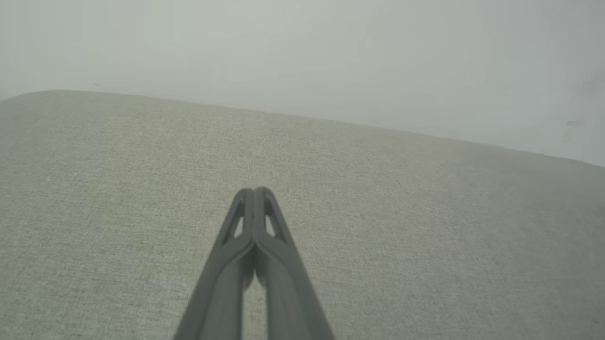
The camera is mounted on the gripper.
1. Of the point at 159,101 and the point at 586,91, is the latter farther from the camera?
yes
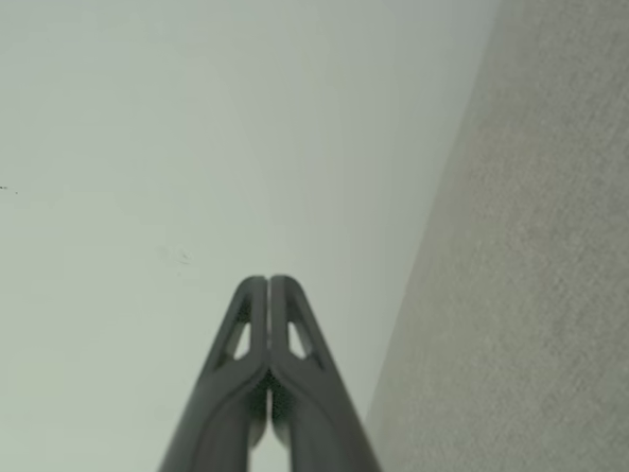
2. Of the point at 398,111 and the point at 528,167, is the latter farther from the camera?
no
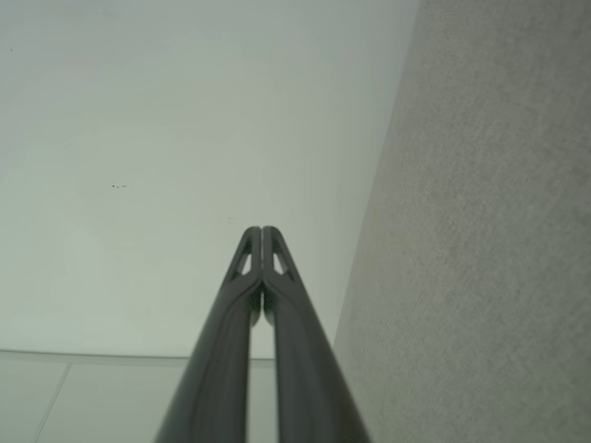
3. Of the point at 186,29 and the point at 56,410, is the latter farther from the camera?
yes
